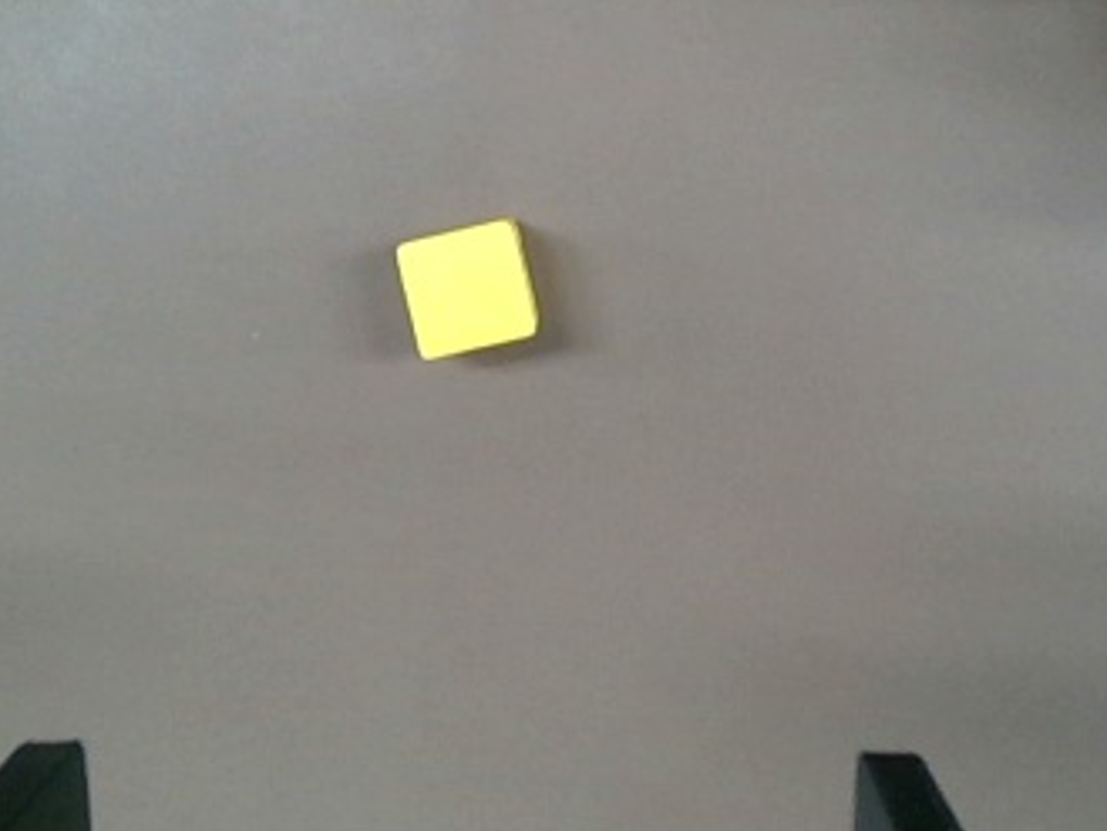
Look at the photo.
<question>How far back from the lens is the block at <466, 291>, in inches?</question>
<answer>That's 21.2 inches.</answer>
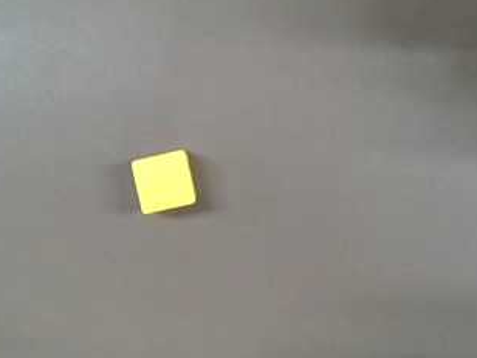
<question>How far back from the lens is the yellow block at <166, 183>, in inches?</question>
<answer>That's 21.2 inches.</answer>
